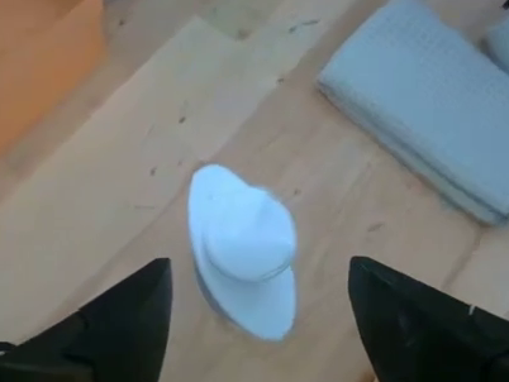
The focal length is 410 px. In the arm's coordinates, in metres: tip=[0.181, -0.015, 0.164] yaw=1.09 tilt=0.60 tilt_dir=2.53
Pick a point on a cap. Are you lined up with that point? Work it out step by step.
Cap: pixel (243, 239)
Going straight down, the gripper lands at: (254, 271)
Gap right in the image ≈ -0.002 m
Gap up in the image ≈ 0.009 m
Image right, in the arm's axes = (cos(yaw), sin(yaw)) = (cos(1.09), sin(1.09)) = (0.462, 0.887)
Image up, in the arm's axes = (-sin(yaw), cos(yaw)) = (-0.887, 0.462)
Move = gap right × image right + gap up × image up = -0.002 × (0.462, 0.887) + 0.009 × (-0.887, 0.462) = (-0.009, 0.002) m
Goal = tip + move = (0.181, -0.015) + (-0.009, 0.002) = (0.172, -0.013) m
Length of the move = √((-0.009)² + 0.002²) = 0.009 m
Lined up (within 0.02 m)? 0.009 < 0.02, so yes
